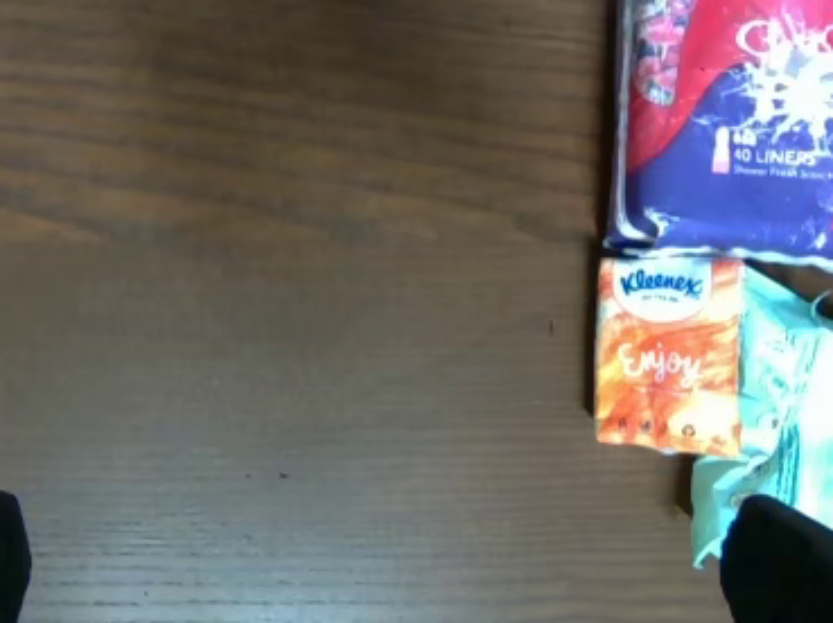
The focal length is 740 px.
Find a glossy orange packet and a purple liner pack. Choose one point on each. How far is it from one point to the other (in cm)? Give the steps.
Glossy orange packet: pixel (669, 299), depth ≈ 28.0 cm
Purple liner pack: pixel (784, 98), depth ≈ 26.4 cm
Difference across the image ≈ 8.1 cm
Depth difference = 28.0 − 26.4 = 1.6 cm
Distance = √(difference across the image² + depth difference²) = √(8.1² + 1.6²) = 8.3 cm
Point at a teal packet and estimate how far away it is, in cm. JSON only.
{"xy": [813, 362], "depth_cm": 28.5}
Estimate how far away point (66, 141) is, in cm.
28.3
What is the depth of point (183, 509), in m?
0.279
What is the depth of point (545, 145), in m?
0.313
